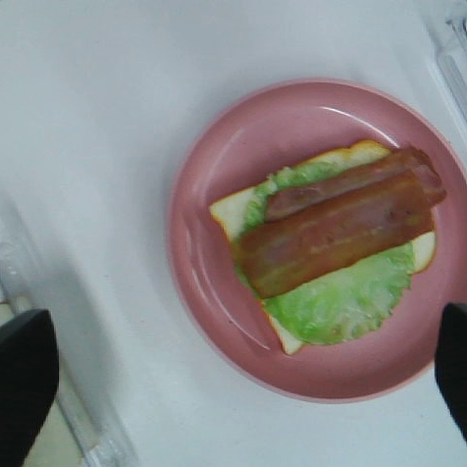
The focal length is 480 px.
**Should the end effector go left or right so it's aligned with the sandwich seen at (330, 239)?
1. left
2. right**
2.

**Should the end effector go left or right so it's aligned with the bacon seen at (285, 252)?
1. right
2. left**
1.

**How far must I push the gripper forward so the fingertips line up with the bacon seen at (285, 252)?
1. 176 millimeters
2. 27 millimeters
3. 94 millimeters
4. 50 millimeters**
1.

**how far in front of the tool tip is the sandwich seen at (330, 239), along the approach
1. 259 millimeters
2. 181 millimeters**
2.

